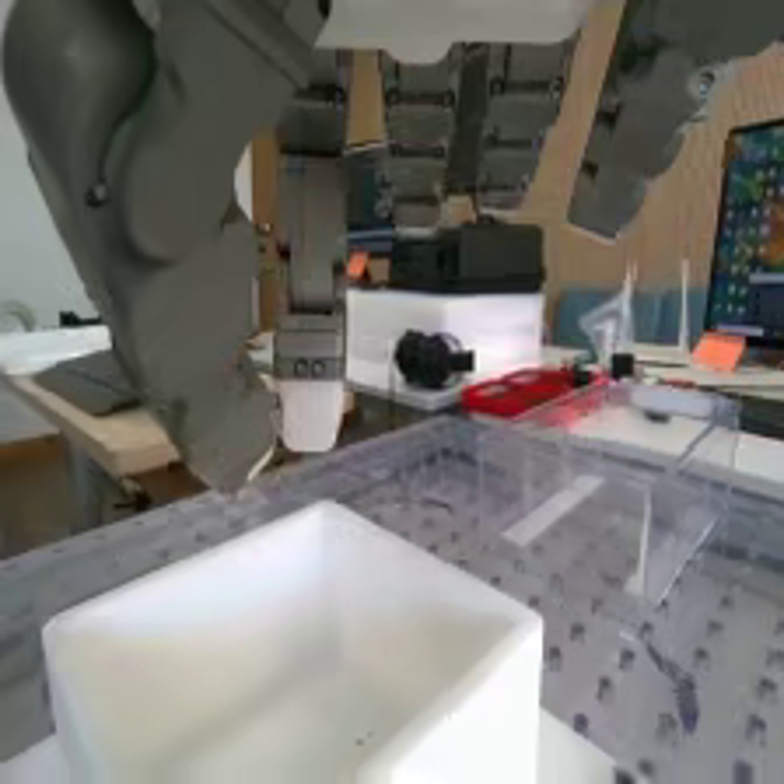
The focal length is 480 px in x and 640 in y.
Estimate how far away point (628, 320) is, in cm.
119.2
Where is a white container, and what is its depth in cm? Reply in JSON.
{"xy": [316, 642], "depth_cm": 20.0}
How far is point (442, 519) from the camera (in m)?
0.345
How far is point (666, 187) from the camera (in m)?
2.553
